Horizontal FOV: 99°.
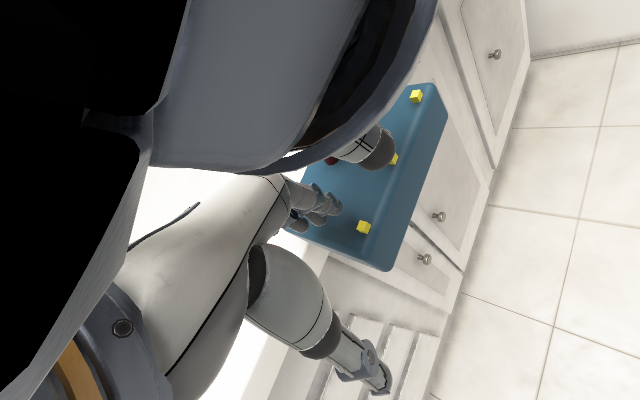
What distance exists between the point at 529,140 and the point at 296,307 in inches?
52.77

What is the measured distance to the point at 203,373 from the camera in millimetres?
72

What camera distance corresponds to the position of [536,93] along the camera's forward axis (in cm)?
116.6

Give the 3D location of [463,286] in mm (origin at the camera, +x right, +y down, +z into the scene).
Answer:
(533, 321, 1027)

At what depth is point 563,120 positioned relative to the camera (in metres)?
1.060

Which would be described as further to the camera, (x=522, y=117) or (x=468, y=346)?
(x=522, y=117)

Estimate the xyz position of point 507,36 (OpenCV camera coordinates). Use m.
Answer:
(0.596, -0.520, 0.880)

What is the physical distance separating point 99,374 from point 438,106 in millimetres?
292

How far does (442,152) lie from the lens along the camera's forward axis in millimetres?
675

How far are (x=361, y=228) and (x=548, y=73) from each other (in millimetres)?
1443

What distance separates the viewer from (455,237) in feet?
2.735

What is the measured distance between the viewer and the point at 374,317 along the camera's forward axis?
0.605 metres

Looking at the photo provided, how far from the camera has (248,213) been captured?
4.10 inches

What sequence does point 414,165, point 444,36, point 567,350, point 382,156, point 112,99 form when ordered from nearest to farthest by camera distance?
point 112,99, point 382,156, point 414,165, point 444,36, point 567,350

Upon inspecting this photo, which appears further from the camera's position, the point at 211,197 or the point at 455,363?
the point at 455,363

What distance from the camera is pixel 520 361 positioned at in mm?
849

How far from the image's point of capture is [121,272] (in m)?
0.071

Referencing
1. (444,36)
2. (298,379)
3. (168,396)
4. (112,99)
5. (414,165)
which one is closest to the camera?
(112,99)

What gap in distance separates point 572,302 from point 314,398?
84.3 cm

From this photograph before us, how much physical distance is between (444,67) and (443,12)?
11.2 centimetres

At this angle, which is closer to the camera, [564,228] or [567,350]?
[567,350]

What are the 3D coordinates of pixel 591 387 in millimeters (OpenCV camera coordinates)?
(730, 504, 744)

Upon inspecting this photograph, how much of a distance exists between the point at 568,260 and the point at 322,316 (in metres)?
1.114
